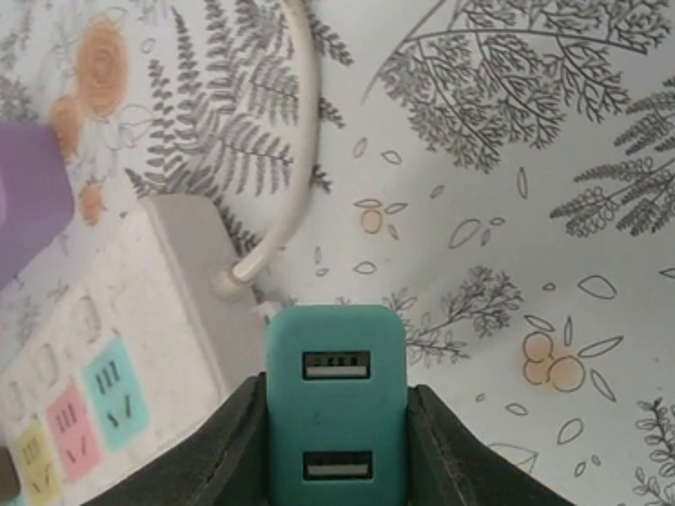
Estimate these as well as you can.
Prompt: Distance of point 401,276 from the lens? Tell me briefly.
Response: About 0.205 m.

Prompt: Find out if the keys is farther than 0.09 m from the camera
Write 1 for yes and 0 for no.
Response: I can't see the keys here.

